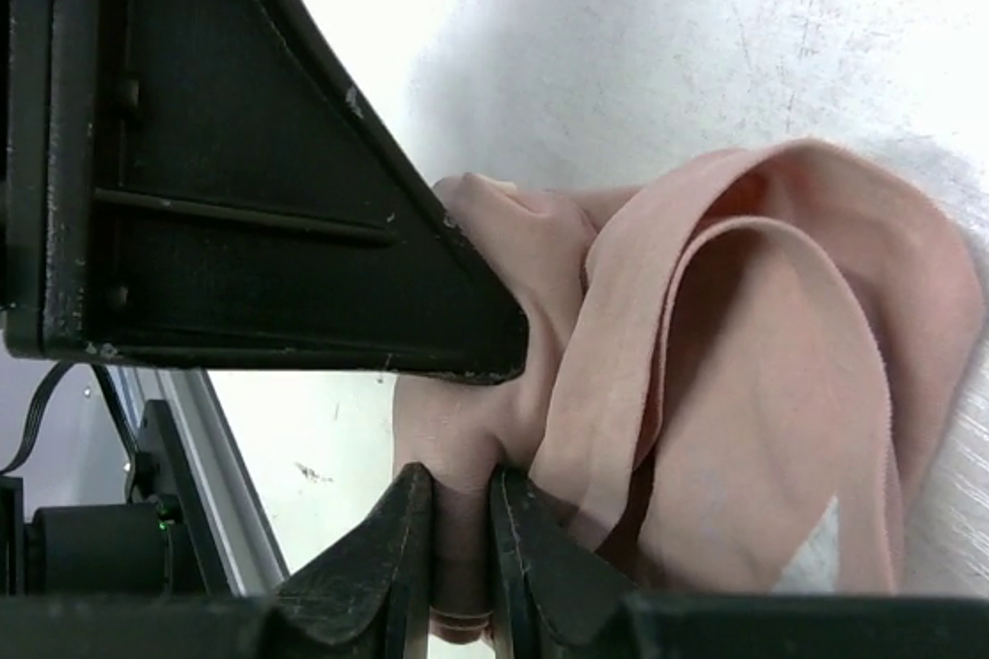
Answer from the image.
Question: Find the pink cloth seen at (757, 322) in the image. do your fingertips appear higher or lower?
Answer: lower

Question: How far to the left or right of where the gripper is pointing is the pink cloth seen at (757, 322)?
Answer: right: 4.6cm

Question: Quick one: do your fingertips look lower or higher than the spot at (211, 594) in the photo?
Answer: higher

